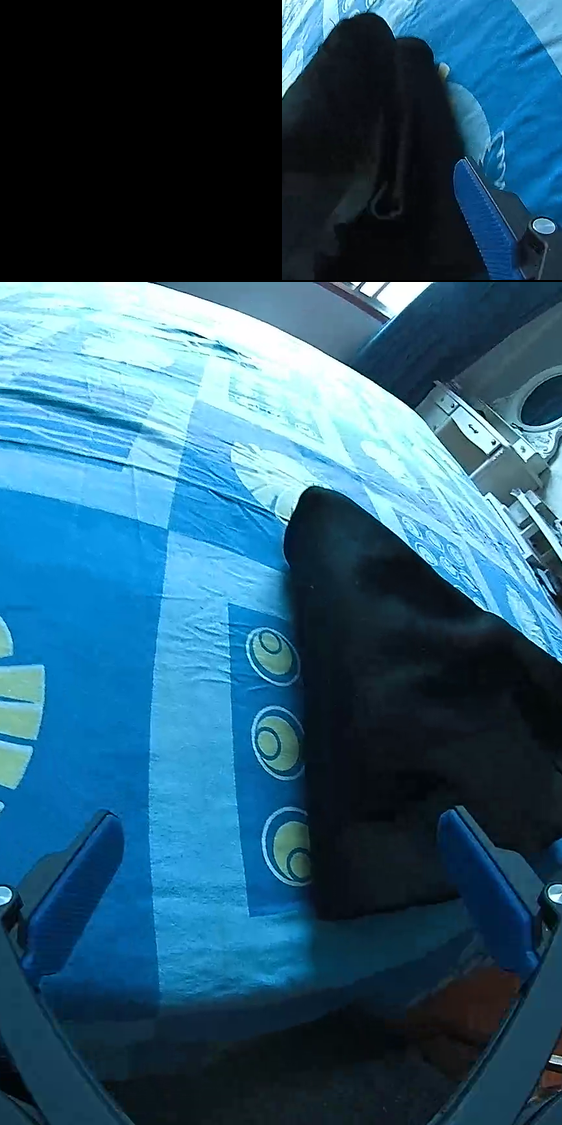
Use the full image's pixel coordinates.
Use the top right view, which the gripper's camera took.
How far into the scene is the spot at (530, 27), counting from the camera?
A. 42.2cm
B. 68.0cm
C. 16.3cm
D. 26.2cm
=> C. 16.3cm
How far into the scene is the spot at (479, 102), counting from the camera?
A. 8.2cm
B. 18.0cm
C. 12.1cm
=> B. 18.0cm
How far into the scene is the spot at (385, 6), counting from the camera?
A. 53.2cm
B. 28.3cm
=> B. 28.3cm
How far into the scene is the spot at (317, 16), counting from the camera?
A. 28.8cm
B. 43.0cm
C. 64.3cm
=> B. 43.0cm
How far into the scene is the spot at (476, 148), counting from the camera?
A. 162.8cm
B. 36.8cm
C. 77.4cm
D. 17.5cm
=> D. 17.5cm
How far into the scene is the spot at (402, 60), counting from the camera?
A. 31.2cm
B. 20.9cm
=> B. 20.9cm
